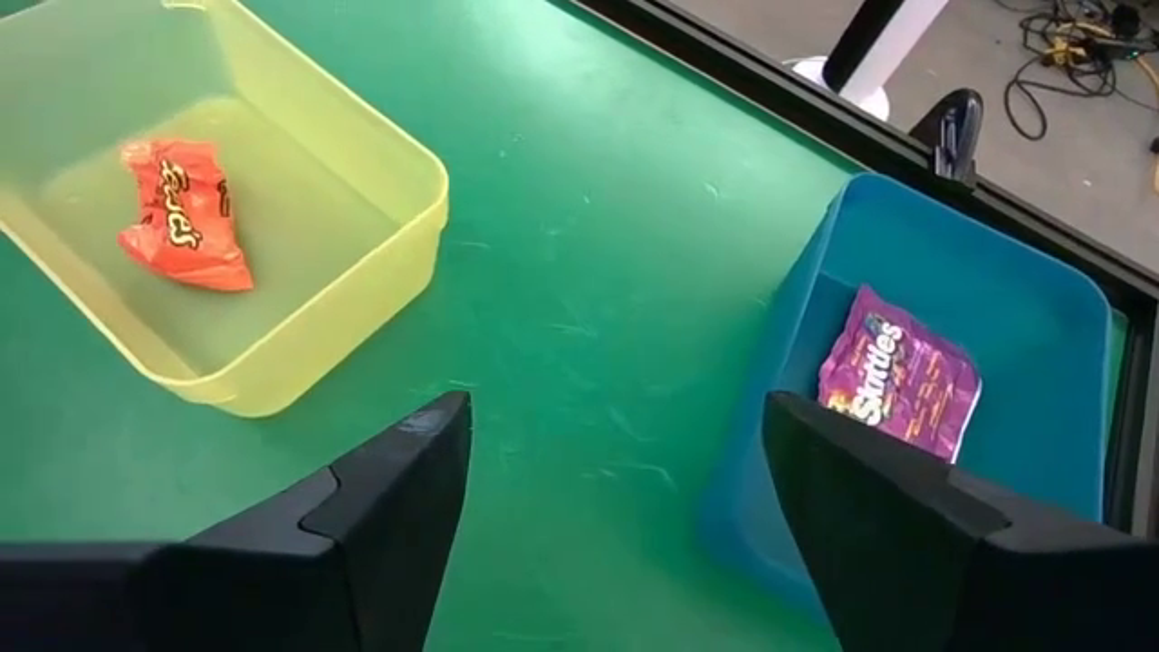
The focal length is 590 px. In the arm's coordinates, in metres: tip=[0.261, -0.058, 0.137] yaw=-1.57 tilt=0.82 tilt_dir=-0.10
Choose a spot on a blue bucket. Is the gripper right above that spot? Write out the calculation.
Blue bucket: at (1015, 310)
Spot straight below the gripper: (564, 528)
Offset right in the image ≈ 0.216 m
Offset up in the image ≈ 0.101 m
Image right, in the arm's axes = (cos(yaw), sin(yaw)) = (cos(-1.57), sin(-1.57)) = (0.001, -1.000)
Image up, in the arm's axes = (-sin(yaw), cos(yaw)) = (1.000, 0.001)
Move = offset right × image right + offset up × image up = 0.216 × (0.001, -1.000) + 0.101 × (1.000, 0.001) = (0.101, -0.216) m
Target = tip + move = (0.261, -0.058) + (0.101, -0.216) = (0.362, -0.274) m
Length of the move = √(0.101² + (-0.216)²) = 0.238 m
Lined up (within 0.02 m)? 0.238 ≥ 0.02, so no
